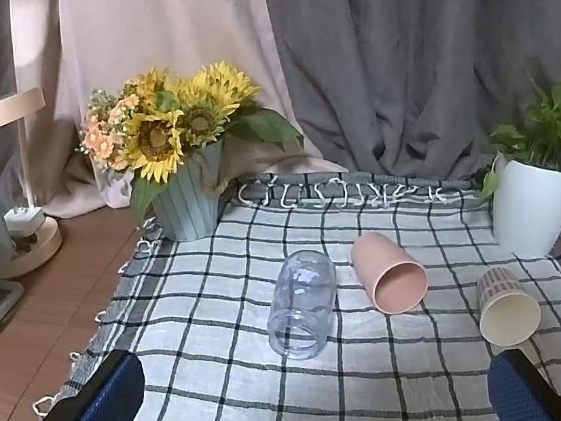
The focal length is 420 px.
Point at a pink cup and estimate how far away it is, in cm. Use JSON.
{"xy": [389, 273], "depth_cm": 52.5}
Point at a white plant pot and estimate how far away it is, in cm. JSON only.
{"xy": [535, 209], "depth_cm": 55.9}
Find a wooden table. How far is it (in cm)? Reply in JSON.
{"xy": [49, 317], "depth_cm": 49.7}
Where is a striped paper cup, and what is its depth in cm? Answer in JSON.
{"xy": [508, 305], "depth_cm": 43.0}
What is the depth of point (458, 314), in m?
0.499
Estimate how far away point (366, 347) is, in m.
0.457
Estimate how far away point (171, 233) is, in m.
0.664
